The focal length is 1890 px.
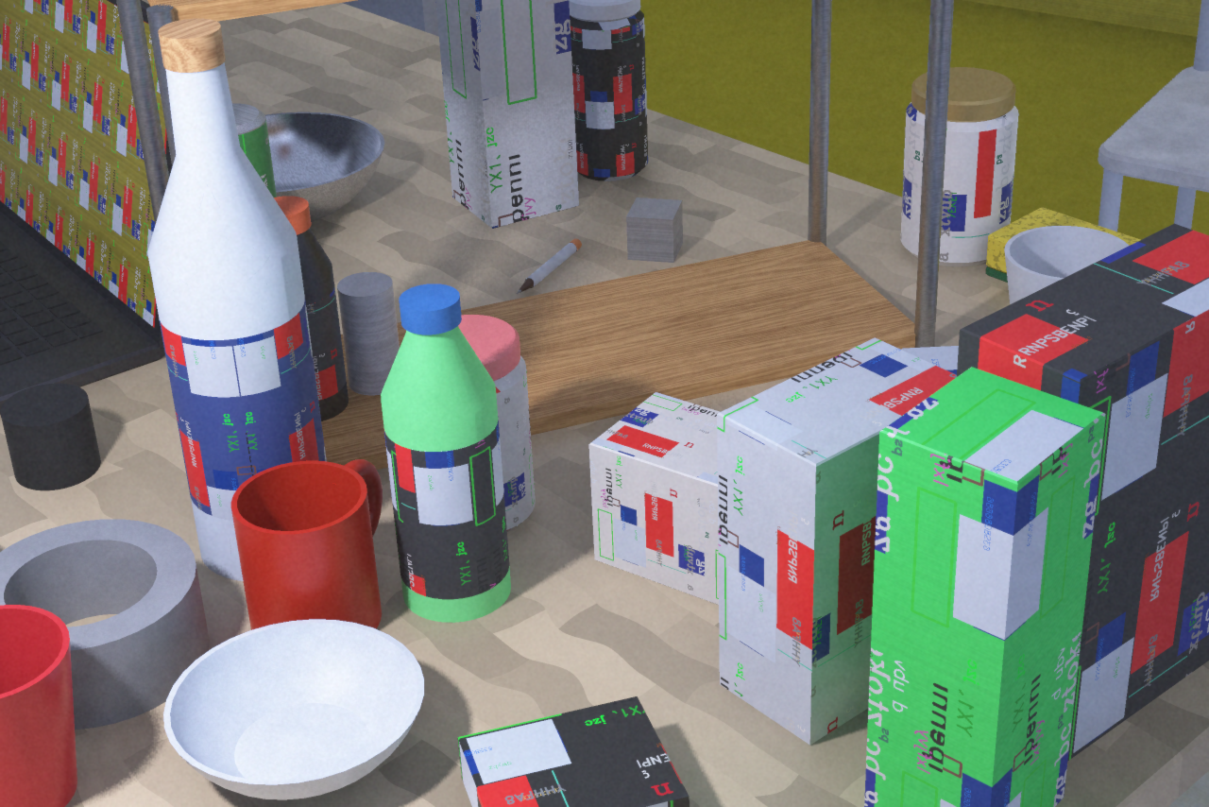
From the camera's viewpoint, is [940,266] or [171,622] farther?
[940,266]

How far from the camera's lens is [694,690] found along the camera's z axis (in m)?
0.94

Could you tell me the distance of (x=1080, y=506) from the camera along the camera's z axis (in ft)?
2.52

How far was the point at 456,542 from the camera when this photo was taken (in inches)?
38.18

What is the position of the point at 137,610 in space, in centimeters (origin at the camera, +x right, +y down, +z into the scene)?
(-23.1, 10.2, 93.3)

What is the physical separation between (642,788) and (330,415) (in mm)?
406

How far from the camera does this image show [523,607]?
3.294 ft

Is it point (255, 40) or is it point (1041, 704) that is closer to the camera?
point (1041, 704)

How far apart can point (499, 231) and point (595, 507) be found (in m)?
0.44

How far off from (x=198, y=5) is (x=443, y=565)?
12.31 inches

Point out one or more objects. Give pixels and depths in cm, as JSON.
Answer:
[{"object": "bowl", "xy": [295, 708], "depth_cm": 93.2}, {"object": "cube", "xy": [655, 230], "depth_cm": 134.8}]

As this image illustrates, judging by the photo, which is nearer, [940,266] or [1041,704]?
[1041,704]

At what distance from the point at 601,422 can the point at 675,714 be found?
0.28m

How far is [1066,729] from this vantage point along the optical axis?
32.93 inches

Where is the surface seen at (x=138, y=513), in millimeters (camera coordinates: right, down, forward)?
(-271, 64, 1098)

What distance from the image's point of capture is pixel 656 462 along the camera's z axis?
981mm

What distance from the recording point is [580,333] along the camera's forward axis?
1.25 metres

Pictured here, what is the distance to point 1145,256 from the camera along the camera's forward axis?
85.9 centimetres
